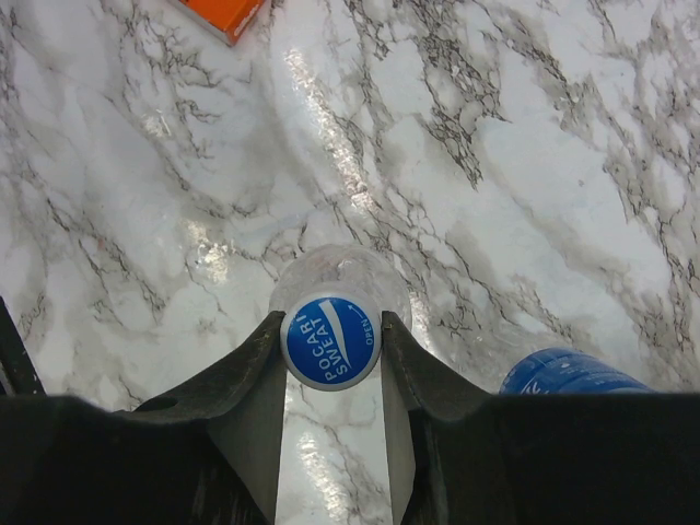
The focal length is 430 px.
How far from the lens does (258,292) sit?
13.14 inches

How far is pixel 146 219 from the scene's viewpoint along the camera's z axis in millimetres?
334

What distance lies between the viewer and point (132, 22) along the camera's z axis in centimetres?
33.1

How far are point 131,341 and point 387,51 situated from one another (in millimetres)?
301

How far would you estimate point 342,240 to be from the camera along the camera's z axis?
0.332m

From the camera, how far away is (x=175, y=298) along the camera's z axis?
1.099ft

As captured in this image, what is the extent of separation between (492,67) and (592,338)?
22.3 centimetres

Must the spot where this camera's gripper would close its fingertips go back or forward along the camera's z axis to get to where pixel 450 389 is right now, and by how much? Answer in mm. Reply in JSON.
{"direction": "back", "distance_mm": 69}

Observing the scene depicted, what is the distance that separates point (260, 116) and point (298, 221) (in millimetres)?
86

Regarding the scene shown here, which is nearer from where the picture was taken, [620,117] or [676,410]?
[676,410]

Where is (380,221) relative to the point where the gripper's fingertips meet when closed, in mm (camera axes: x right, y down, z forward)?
(27, -53, 182)

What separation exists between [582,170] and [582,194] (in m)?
0.019

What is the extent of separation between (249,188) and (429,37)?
18.0cm

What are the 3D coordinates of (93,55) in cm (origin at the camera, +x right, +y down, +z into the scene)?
(-20.3, -16.4, 33.2)

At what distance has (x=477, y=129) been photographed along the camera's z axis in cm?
32.9

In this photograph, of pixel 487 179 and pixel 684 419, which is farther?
pixel 487 179

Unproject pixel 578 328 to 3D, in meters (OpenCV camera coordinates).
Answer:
(0.175, 0.050, 0.331)

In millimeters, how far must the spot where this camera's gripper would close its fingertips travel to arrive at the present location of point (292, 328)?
30

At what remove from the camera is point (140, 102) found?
33.2 centimetres

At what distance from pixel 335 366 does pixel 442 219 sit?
23.1cm

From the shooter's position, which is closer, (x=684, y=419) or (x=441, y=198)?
(x=684, y=419)

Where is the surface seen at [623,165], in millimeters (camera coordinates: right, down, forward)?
(209, -76, 328)

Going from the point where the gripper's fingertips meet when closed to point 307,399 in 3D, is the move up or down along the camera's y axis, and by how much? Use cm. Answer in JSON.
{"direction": "down", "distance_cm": 8.6}

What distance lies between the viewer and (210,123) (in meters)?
0.332

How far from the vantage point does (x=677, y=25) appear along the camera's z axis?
1.067 feet
